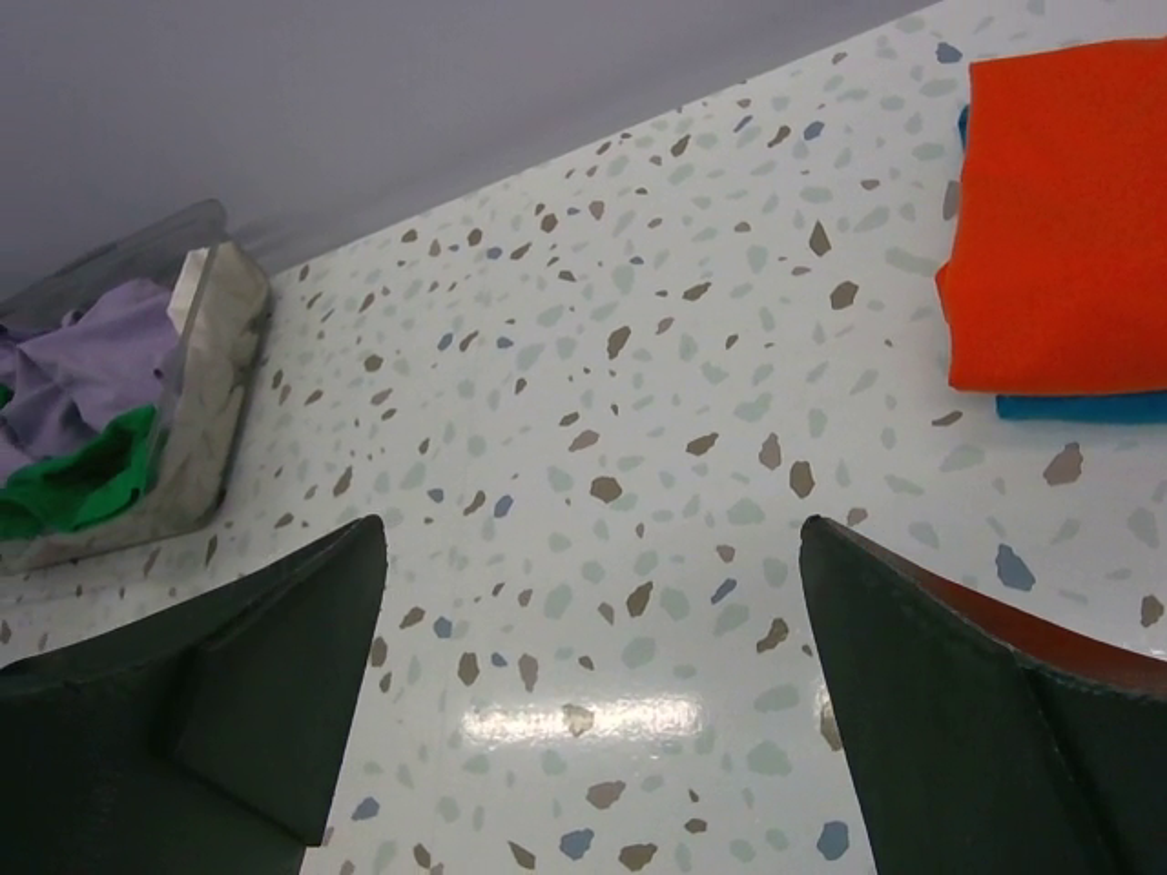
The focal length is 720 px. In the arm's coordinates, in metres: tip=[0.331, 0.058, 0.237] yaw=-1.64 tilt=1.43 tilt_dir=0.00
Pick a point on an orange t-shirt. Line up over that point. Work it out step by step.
Orange t-shirt: at (1051, 283)
Where the gripper would land: (825, 715)
Offset right in the picture ≈ 0.127 m
Offset up in the picture ≈ 0.137 m
Picture right, in the arm's axes = (cos(yaw), sin(yaw)) = (cos(-1.64), sin(-1.64)) = (-0.069, -0.998)
Picture up, in the arm's axes = (-sin(yaw), cos(yaw)) = (0.998, -0.069)
Move = offset right * picture right + offset up * picture up = 0.127 * (-0.069, -0.998) + 0.137 * (0.998, -0.069) = (0.128, -0.136) m
Target = tip + move = (0.331, 0.058) + (0.128, -0.136) = (0.459, -0.078) m
Distance to move = sqrt(0.128^2 + (-0.136)^2) = 0.187 m
Lined up before the move (within 0.02 m)? 0.187 >= 0.02, so no
